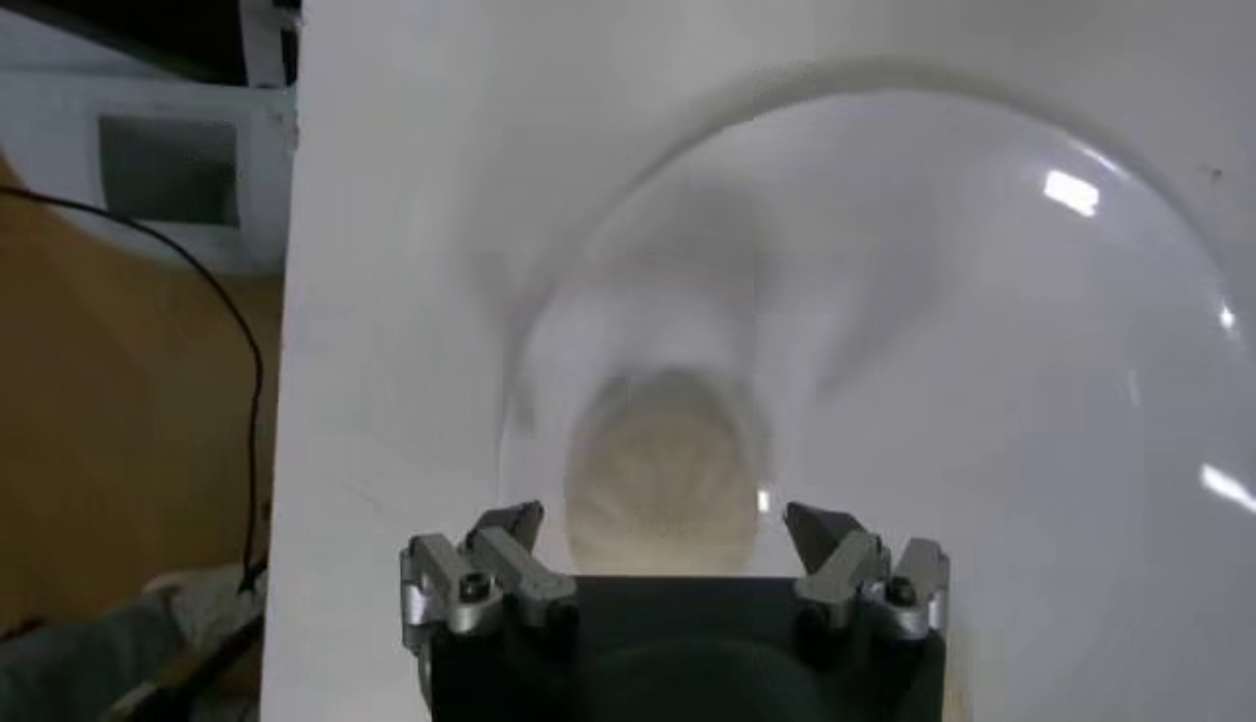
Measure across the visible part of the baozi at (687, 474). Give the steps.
Physical span ~ 8.3 cm
Endpoints: (566, 474), (756, 474)
Span in the image = 756 - 566 = 190 px
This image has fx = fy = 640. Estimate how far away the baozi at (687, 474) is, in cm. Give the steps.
Depth = focal length * physical span / span in the image = 640 * 8.3 / 190 = 28.0 cm
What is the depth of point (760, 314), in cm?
27.8
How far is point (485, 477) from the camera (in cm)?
28.5
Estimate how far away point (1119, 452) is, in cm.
28.1
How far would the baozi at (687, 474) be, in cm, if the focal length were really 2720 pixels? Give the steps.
Depth = focal length * physical span / span in the image = 2720 * 8.3 / 190 = 118.8 cm
